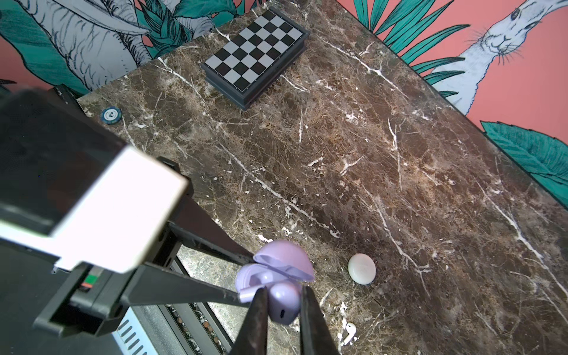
Is it the spot at (x=141, y=59) or the spot at (x=257, y=337) that's farther from the camera?
The spot at (x=141, y=59)
Checking: how far is the spot at (x=345, y=304) from my camera right now? Roughly is fine. Spell it out.
Fourteen inches
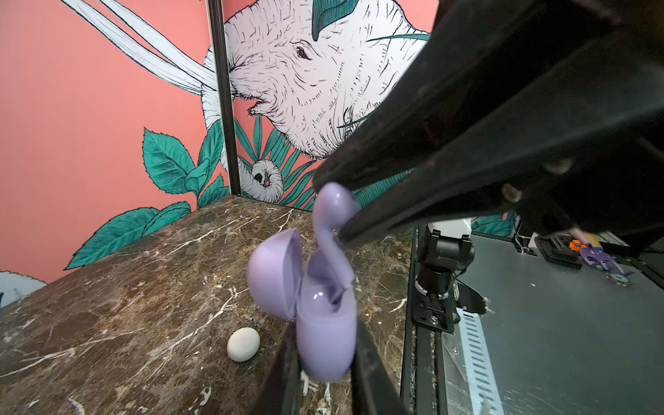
Is it the spot at (x=503, y=168) or the spot at (x=137, y=188) that's farther from the camera?
The spot at (x=137, y=188)
Checking: how far is the spot at (x=278, y=373) from my camera right now? Roughly is fine. Spell it out.
Three inches
